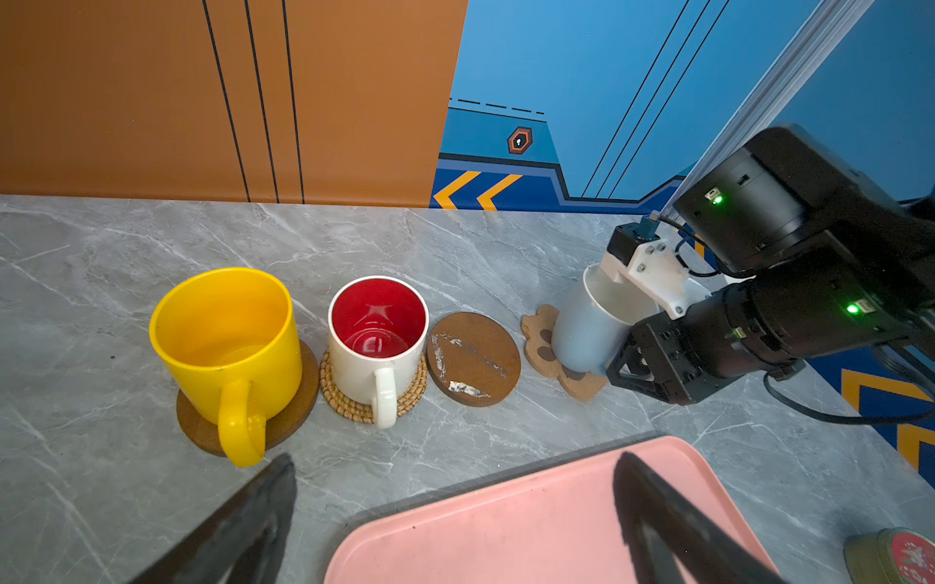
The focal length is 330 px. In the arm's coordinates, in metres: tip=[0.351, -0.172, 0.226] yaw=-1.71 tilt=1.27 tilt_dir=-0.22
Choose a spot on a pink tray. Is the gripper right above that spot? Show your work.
Pink tray: pixel (533, 528)
Going straight down, the gripper lands at: (378, 577)
Gap right in the image ≈ 0.125 m
Gap up in the image ≈ 0.032 m
Image right, in the arm's axes = (cos(yaw), sin(yaw)) = (cos(-1.71), sin(-1.71)) = (-0.139, -0.990)
Image up, in the arm's axes = (-sin(yaw), cos(yaw)) = (0.990, -0.139)
Move = gap right × image right + gap up × image up = 0.125 × (-0.139, -0.990) + 0.032 × (0.990, -0.139) = (0.014, -0.128) m
Goal = tip + move = (0.351, -0.172) + (0.014, -0.128) = (0.365, -0.300) m
Length of the move = √(0.014² + (-0.128)²) = 0.129 m
Lined up (within 0.02 m)? 0.129 ≥ 0.02, so no
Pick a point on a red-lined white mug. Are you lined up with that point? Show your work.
Red-lined white mug: pixel (378, 311)
Going straight down, the gripper lands at: (378, 577)
Gap right in the image ≈ -0.036 m
Gap up in the image ≈ 0.184 m
Image right, in the arm's axes = (cos(yaw), sin(yaw)) = (cos(-1.71), sin(-1.71)) = (-0.139, -0.990)
Image up, in the arm's axes = (-sin(yaw), cos(yaw)) = (0.990, -0.139)
Move = gap right × image right + gap up × image up = -0.036 × (-0.139, -0.990) + 0.184 × (0.990, -0.139) = (0.187, 0.010) m
Goal = tip + move = (0.351, -0.172) + (0.187, 0.010) = (0.538, -0.162) m
Length of the move = √(0.187² + 0.010²) = 0.187 m
Lined up (within 0.02 m)? 0.187 ≥ 0.02, so no
